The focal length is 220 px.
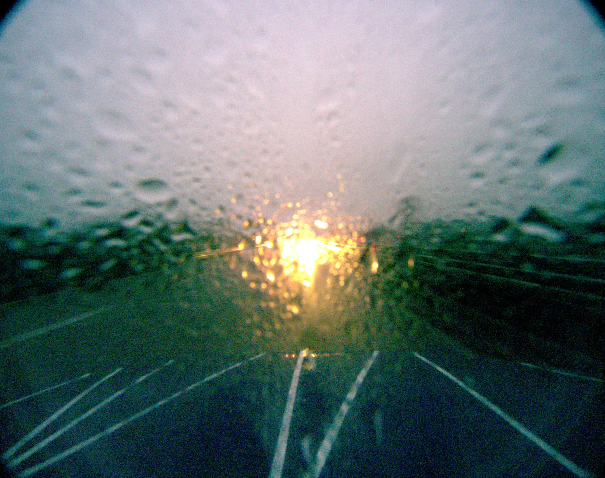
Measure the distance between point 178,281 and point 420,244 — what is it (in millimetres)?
9681

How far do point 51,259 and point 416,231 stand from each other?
18.7 m

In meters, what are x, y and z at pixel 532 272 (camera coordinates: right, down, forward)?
(4.44, 0.65, 4.20)

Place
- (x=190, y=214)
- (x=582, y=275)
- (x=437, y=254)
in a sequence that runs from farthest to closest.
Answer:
(x=190, y=214) > (x=437, y=254) > (x=582, y=275)

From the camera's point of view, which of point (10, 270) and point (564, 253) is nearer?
point (10, 270)

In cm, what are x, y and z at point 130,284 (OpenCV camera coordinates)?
(-717, 190, 914)

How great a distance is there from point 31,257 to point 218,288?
1149 cm

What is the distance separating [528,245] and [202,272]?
2285 centimetres

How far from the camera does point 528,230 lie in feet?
112

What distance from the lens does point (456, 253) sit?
7.07 m

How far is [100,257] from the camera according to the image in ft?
43.0

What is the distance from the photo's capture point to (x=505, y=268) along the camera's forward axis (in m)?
4.86

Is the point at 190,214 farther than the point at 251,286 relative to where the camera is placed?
Yes

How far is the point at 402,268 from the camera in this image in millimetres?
9346

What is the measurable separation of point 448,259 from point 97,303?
34.7 feet

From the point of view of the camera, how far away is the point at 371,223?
27.5 ft

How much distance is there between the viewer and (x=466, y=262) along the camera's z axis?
19.4 feet

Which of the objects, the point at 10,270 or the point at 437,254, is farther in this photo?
the point at 10,270

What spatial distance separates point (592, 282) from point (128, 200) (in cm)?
3144

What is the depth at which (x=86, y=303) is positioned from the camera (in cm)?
626

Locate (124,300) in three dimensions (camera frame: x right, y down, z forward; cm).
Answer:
(-527, 182, 649)

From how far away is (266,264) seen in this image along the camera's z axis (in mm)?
14723

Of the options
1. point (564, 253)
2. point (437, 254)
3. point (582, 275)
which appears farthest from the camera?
point (564, 253)
